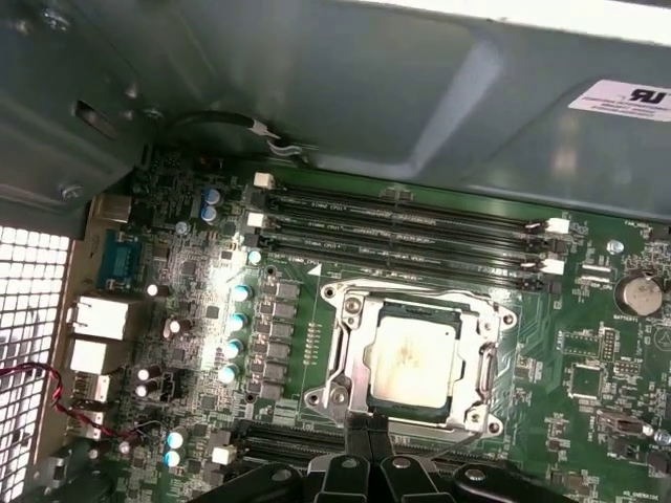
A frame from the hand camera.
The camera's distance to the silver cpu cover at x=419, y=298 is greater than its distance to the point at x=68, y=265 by 3.3cm.
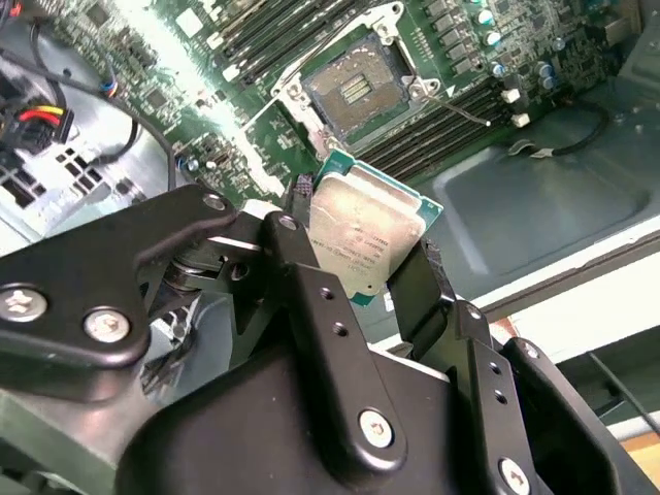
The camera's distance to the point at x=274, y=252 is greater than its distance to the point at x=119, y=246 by 2.4cm.
